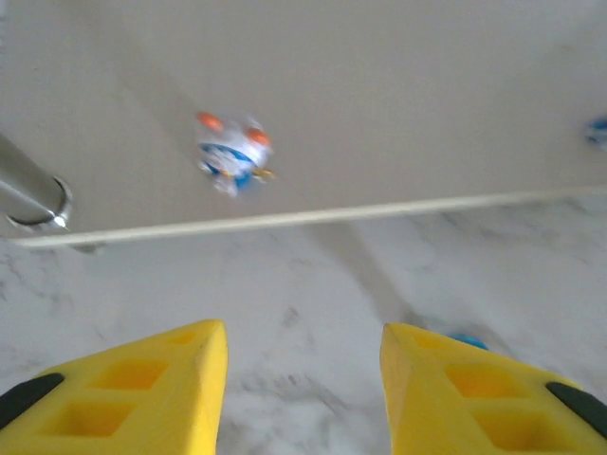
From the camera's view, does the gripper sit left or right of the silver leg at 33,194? right
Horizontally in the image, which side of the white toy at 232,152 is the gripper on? right
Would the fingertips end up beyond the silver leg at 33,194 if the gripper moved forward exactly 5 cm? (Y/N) N
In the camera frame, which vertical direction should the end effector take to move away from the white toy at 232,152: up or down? down
